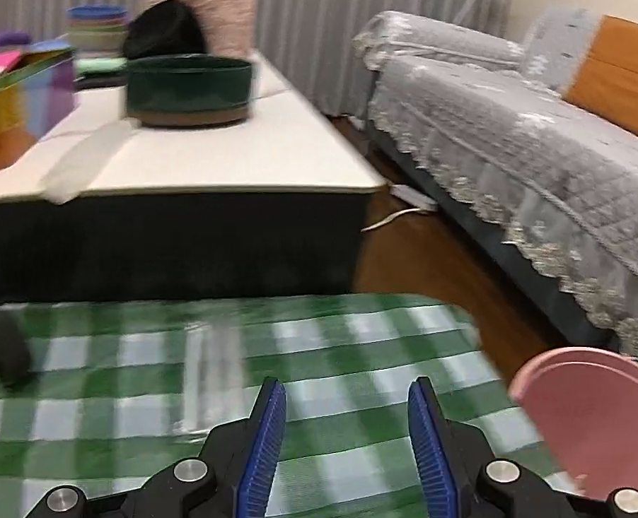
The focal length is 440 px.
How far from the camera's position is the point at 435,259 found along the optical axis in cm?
107.7

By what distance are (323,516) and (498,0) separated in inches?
99.53

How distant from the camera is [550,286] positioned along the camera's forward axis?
2.600 feet

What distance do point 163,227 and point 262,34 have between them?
76.74 inches

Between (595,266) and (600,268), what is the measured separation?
0.01 meters

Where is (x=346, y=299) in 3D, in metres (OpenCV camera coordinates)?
(0.023, 0.033, 0.361)

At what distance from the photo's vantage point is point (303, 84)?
2.10m

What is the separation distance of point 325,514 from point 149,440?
110 mm

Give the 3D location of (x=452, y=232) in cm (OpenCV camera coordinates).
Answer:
(38.4, -7.8, 121.7)

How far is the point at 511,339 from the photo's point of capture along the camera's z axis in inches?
32.77

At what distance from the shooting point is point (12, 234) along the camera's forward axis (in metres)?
0.26

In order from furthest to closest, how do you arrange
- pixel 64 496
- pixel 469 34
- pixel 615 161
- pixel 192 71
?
pixel 469 34
pixel 615 161
pixel 192 71
pixel 64 496

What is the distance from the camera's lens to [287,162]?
339mm

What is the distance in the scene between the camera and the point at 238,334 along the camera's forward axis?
0.31 metres

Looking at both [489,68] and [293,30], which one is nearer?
[489,68]

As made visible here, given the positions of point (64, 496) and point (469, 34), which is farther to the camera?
point (469, 34)

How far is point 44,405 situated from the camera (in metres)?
0.23
